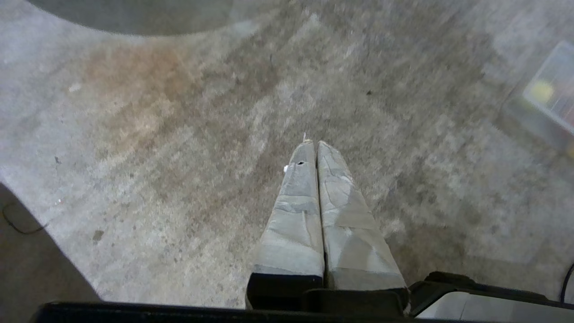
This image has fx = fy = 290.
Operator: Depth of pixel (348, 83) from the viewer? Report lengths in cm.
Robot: 68.9 cm from the camera.
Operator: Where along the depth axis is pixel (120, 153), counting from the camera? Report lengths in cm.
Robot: 63.1 cm, roughly.
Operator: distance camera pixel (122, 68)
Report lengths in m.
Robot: About 0.671 m.
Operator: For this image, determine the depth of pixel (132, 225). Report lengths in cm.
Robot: It's roughly 60.2 cm from the lens.
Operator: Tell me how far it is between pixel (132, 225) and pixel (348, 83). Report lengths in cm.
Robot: I get 57.5 cm.
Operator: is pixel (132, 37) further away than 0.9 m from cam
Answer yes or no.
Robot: no
